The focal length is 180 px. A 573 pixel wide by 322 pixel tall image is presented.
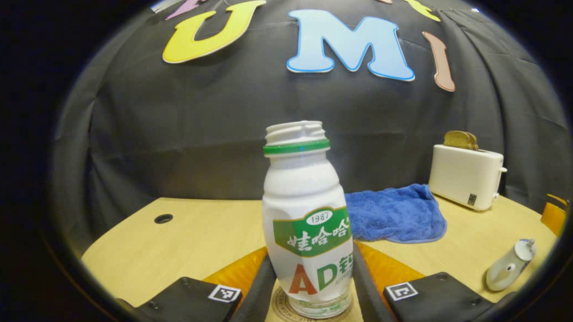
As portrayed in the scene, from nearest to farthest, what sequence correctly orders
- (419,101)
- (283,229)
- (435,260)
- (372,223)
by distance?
(283,229) → (435,260) → (372,223) → (419,101)

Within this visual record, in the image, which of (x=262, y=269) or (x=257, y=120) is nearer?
(x=262, y=269)

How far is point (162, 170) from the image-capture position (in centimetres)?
46.8

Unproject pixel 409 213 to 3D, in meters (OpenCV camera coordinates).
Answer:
(0.246, 0.119, 0.275)

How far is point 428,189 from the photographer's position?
11.94 inches

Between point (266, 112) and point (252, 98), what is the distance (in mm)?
57

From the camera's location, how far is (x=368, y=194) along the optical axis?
1.245 feet

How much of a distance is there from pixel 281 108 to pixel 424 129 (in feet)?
1.406

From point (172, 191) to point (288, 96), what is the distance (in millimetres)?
501

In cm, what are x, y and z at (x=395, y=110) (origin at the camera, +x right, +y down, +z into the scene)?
(29.5, -16.6, 39.7)

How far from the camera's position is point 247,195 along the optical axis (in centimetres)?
47.9

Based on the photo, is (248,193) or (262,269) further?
(248,193)

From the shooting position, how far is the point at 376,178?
17.43 inches

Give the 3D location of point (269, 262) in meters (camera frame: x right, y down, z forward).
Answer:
(-0.016, 0.086, 0.112)

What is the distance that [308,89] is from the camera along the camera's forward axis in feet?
1.304

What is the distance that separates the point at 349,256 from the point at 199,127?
1.540 feet

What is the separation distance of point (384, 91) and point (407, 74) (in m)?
0.120

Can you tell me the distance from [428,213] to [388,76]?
16.41 inches

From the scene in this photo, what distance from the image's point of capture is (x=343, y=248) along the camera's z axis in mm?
93

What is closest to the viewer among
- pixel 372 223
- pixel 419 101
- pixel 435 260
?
pixel 435 260

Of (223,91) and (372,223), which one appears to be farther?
(223,91)

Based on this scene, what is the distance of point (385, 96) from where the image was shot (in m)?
0.390

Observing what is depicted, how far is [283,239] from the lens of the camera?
90mm
